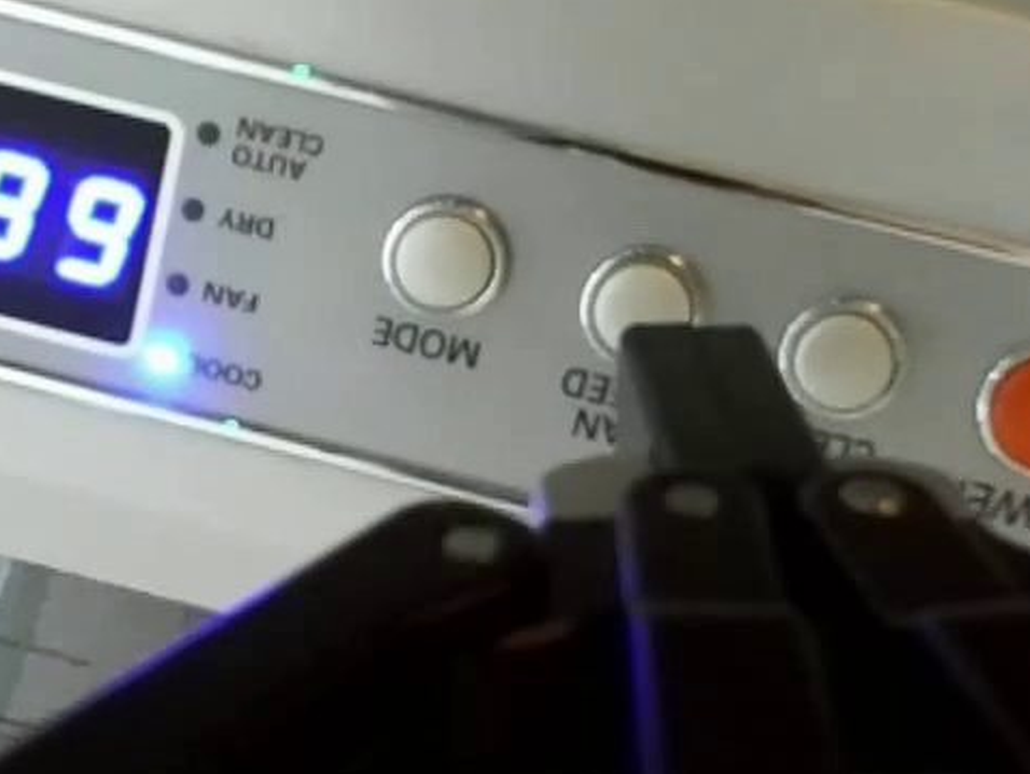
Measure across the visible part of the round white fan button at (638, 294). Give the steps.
Actual size ≈ 1.5 cm
Endpoints: (582, 317), (694, 273)
Apparent size = √((694 - 582)² + (317 - 273)²) = 120 px
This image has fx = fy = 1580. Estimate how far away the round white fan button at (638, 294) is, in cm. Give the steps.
Depth = focal length · actual size / apparent size = 1580 · 1.5 / 120 = 19.8 cm
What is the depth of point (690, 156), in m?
0.195
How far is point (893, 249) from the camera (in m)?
0.195
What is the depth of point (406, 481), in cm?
20.6
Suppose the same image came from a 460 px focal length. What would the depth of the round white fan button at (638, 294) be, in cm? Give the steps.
Depth = focal length · actual size / apparent size = 460 · 1.5 / 120 = 5.8 cm
